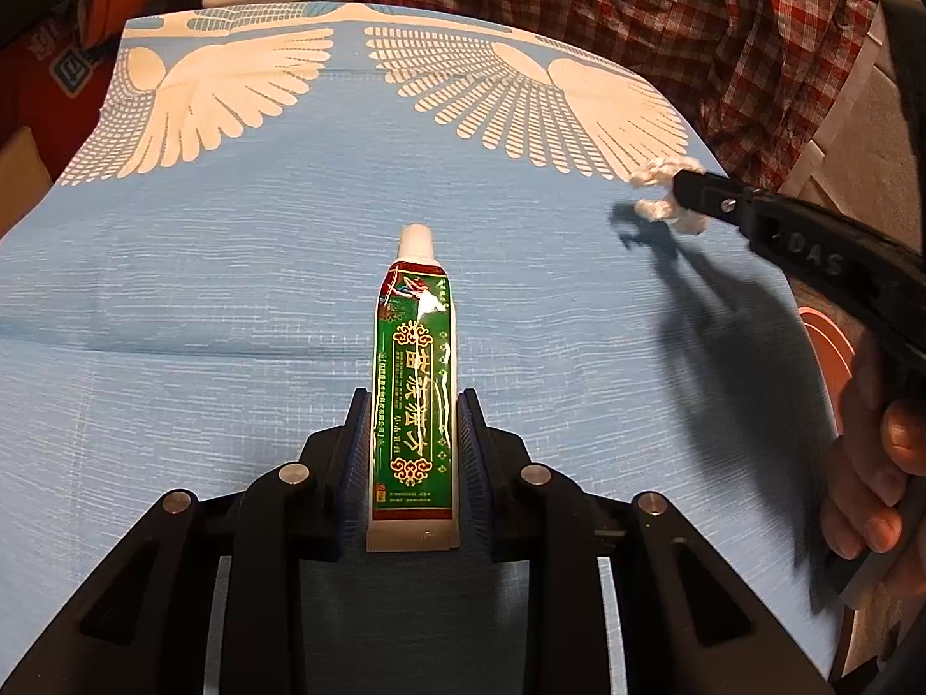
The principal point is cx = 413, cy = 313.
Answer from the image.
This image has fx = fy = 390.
Operator: Give the green tube's coordinates in the camera frame, in meters, with axes x right, y down, z forward.
Robot: (-0.001, 0.028, 0.120)
